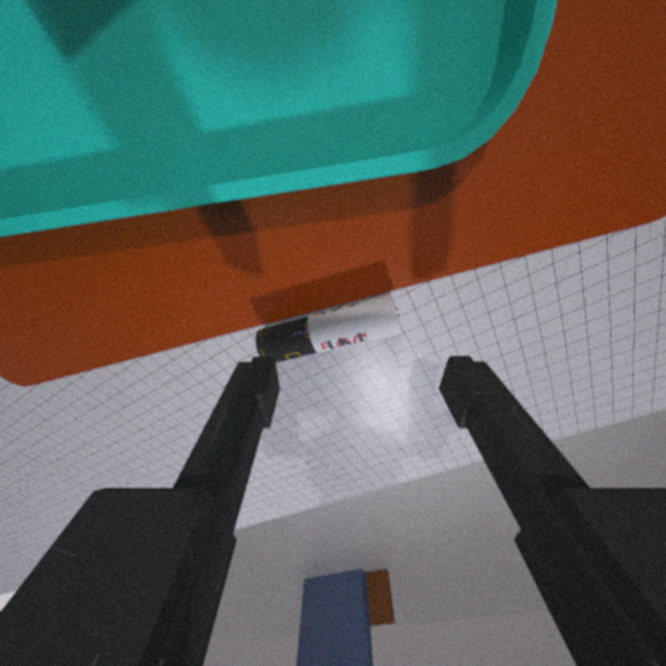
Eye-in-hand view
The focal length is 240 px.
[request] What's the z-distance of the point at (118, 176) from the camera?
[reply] Approx. 8.9 centimetres
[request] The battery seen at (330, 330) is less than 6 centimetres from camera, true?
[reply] No
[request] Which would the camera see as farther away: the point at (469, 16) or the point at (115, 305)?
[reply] The point at (115, 305)
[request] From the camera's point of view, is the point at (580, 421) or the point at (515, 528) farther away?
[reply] The point at (515, 528)
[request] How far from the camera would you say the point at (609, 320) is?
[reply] Approx. 12.1 centimetres
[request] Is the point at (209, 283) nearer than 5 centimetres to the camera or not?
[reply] No
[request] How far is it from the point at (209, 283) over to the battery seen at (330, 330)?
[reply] Approx. 6.1 centimetres
